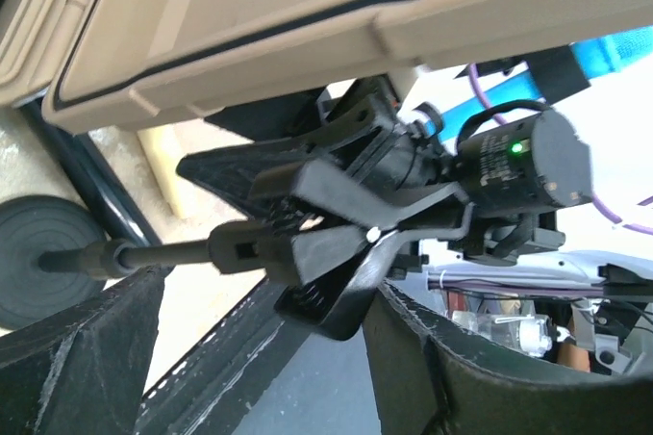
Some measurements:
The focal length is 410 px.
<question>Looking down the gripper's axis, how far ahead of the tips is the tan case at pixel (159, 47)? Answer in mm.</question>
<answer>54 mm</answer>
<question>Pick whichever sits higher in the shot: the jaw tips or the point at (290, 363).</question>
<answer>The jaw tips</answer>
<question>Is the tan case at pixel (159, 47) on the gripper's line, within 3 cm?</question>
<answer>No</answer>
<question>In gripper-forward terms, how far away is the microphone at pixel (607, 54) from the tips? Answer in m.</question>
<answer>0.271 m</answer>
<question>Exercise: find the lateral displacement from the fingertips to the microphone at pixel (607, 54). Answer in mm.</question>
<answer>Right: 304 mm</answer>
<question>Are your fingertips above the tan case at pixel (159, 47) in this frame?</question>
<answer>No</answer>
